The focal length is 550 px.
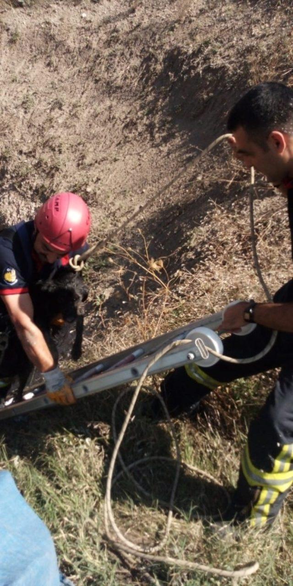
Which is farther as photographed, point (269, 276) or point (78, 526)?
point (269, 276)

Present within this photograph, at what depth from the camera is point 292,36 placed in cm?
571

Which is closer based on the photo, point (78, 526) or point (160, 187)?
point (78, 526)

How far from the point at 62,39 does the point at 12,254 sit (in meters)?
7.55

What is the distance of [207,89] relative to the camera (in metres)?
6.46

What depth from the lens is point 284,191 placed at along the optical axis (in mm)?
2498

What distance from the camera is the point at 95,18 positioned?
363 inches

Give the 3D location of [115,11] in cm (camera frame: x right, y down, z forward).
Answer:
(-51, -461, 907)

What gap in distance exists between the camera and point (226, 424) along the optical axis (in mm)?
3143

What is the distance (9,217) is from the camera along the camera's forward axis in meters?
7.82

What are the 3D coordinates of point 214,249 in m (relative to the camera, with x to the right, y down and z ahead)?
(0.57, -0.36, 4.60)

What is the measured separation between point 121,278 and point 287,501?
3.56m

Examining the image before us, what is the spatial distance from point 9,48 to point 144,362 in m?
8.83

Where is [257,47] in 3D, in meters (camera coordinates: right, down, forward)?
(1.20, -2.67, 6.02)

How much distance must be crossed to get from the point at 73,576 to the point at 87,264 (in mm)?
4060

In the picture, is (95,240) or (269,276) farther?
(95,240)

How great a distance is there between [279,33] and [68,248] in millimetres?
4313

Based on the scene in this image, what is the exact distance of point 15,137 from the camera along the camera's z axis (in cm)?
852

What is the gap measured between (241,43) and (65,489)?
5393 millimetres

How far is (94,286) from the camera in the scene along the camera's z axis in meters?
6.05

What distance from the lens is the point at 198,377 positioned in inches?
118

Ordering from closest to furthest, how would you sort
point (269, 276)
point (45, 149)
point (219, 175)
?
1. point (269, 276)
2. point (219, 175)
3. point (45, 149)

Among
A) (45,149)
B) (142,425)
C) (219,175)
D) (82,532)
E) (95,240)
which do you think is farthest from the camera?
(45,149)
